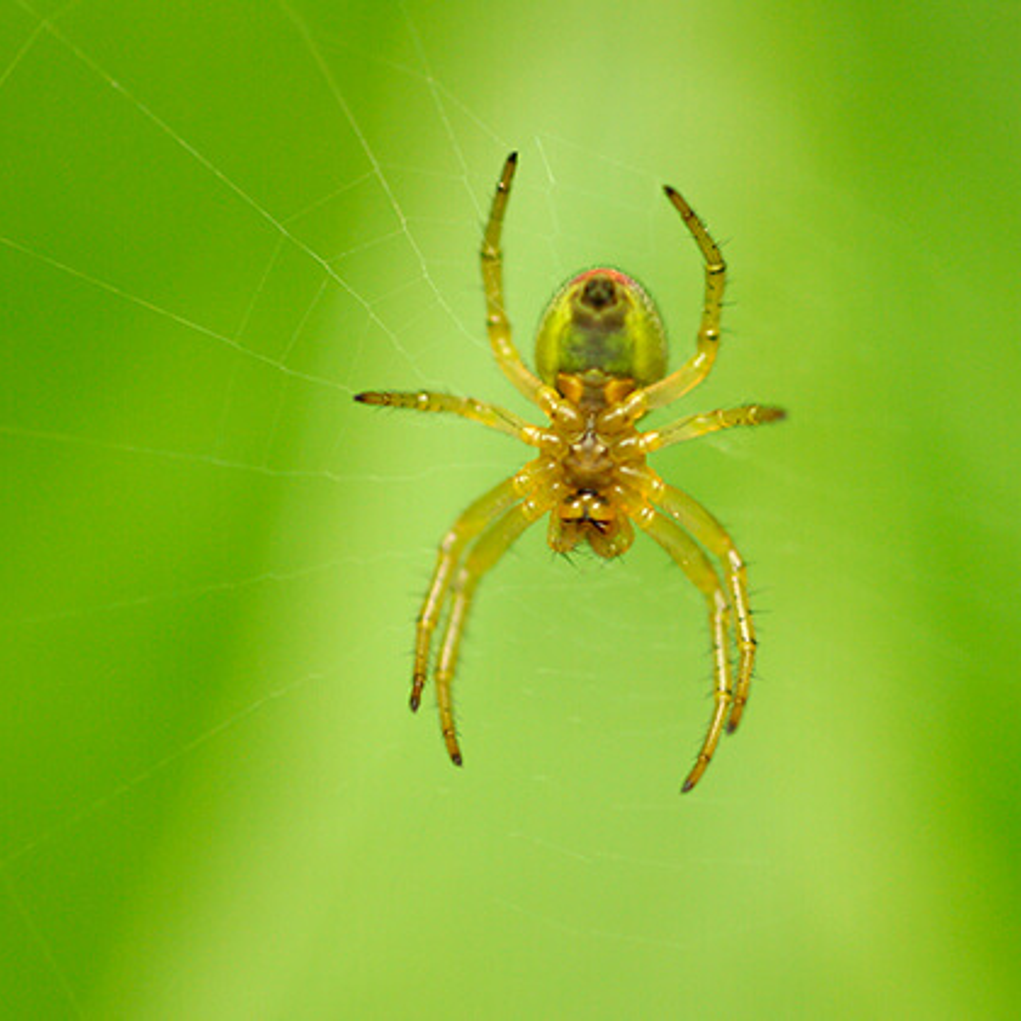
What is the Euclidean distance between the spider at x=594, y=460 and pixel x=963, y=764? Tell me briefly.

About 15mm.

100mm: is the spider at x=594, y=460 farther than that from the camera?

no

If you measured straight from pixel x=110, y=526 to pixel x=295, y=115 with a ruler, what would you get? Tell me briefly.

~13mm

What depth would a depth sensor at the camera report for pixel x=110, y=526? Tell me briefly.

Estimated at 39mm.

